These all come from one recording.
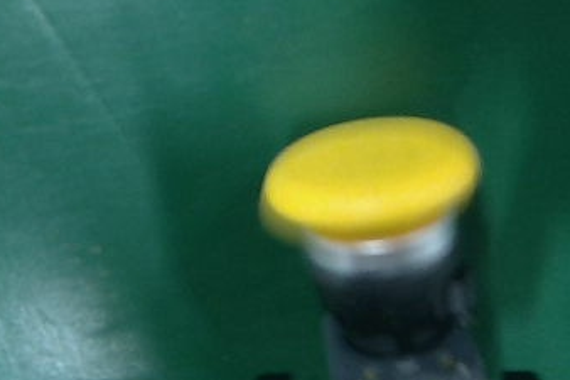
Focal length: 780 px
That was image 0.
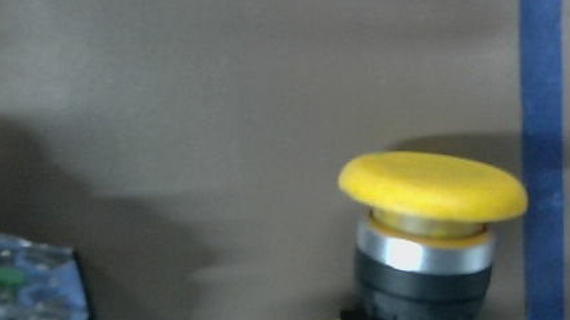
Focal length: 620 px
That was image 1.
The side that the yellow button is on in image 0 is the right.
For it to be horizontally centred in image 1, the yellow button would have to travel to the left.
